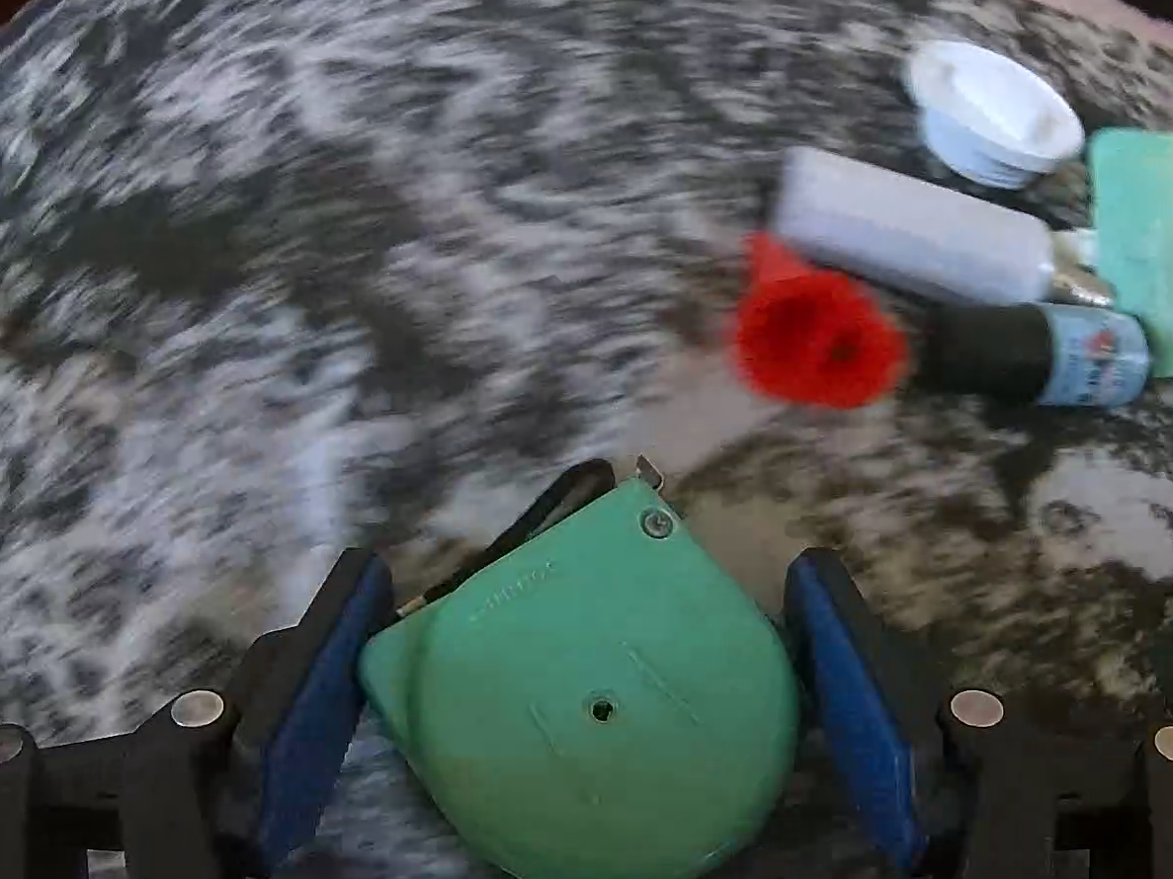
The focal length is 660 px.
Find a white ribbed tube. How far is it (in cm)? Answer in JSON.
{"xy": [912, 237], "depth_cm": 13.9}
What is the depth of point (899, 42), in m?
0.213
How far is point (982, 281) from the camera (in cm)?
13.5
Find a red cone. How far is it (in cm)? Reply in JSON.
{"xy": [813, 331], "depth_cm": 12.9}
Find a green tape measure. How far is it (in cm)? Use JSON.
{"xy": [596, 726], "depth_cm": 8.0}
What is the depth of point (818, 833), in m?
0.085
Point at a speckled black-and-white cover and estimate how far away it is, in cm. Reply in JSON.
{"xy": [250, 291], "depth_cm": 14.4}
